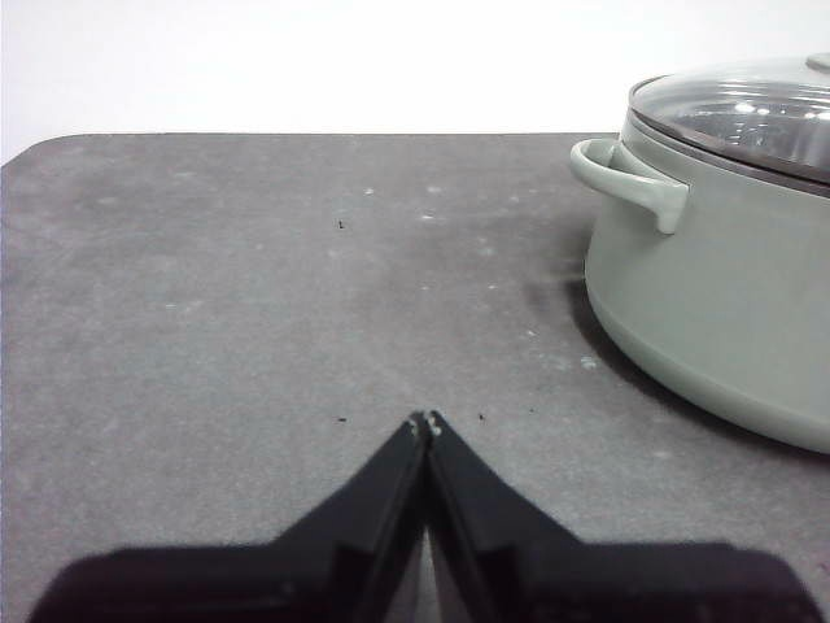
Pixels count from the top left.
Query: right shift needed to reach the pot located at <726, 299>?
A) No B) Yes
Result: B
Query: fingertips to the pot located at <726, 299>, forward component along the gripper's axis only?
A) 28cm B) 14cm
Result: B
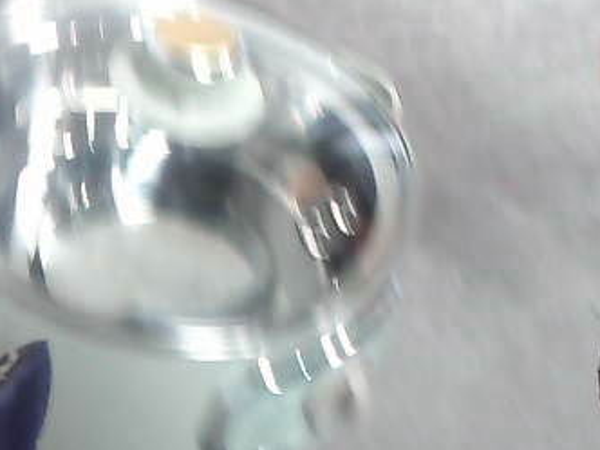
Query: right shift needed to reach the pot located at <136, 290>?
A) No B) Yes
Result: A
Query: fingertips to the pot located at <136, 290>, forward component along the gripper's axis only?
A) 32cm B) 15cm
Result: A
